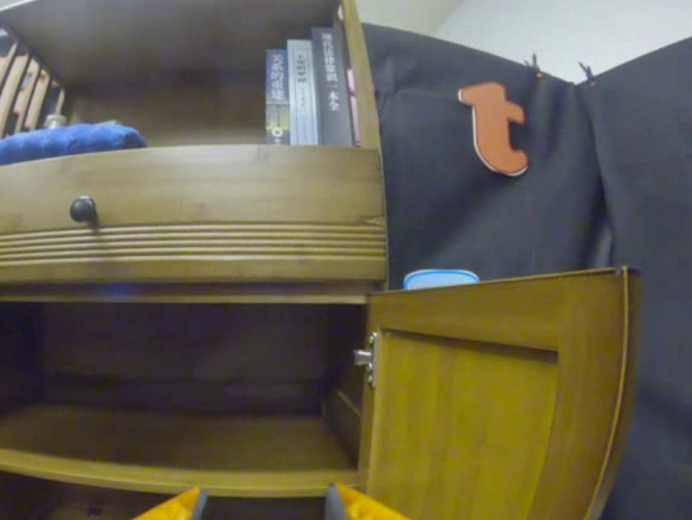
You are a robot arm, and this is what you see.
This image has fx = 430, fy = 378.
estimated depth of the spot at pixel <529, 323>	169 mm
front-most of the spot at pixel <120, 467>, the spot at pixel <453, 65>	the spot at pixel <120, 467>
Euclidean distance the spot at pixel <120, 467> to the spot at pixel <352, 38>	658 mm
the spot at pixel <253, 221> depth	356 mm
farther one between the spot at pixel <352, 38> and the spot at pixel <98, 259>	the spot at pixel <352, 38>
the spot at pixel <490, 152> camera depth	1018 mm
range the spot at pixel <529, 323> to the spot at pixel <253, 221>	254 mm
